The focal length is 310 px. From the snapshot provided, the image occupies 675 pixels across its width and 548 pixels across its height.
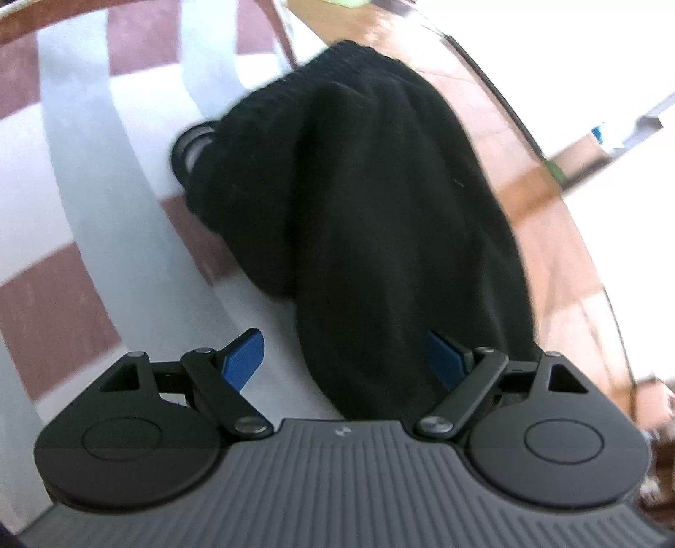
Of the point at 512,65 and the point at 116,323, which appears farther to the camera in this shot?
the point at 512,65

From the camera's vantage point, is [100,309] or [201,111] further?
[201,111]

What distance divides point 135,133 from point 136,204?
0.059m

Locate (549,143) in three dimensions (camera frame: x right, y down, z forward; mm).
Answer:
(902, -542, 1063)

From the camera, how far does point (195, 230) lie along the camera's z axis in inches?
6.82

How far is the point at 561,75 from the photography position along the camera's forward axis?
88.9 centimetres

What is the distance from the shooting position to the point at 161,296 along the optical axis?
150 mm

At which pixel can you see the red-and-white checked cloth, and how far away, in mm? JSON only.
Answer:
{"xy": [85, 211], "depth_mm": 134}

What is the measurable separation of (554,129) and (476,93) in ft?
1.899

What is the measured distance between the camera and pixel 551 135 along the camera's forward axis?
3.426 feet

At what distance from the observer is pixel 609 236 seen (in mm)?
974

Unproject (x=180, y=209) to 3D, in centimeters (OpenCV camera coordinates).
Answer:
(-9.9, -3.6, 17.2)

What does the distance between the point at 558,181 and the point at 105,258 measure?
1.479 meters

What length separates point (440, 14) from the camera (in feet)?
3.582

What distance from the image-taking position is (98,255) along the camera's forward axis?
5.26 inches

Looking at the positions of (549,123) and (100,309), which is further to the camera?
(549,123)

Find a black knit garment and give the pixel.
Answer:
(380,219)

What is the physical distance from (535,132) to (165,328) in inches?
57.88

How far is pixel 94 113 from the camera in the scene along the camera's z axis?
0.488 ft
